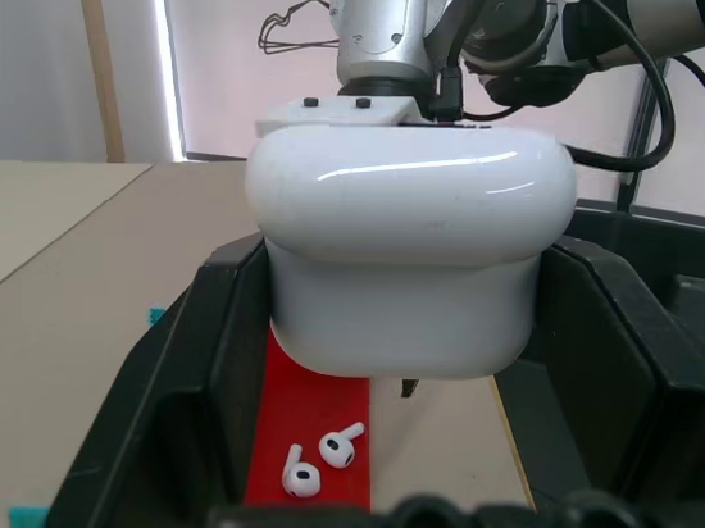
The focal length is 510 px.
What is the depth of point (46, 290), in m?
0.403
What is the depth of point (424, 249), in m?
0.079
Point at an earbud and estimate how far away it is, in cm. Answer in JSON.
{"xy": [337, 450], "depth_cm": 25.0}
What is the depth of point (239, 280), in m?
0.080
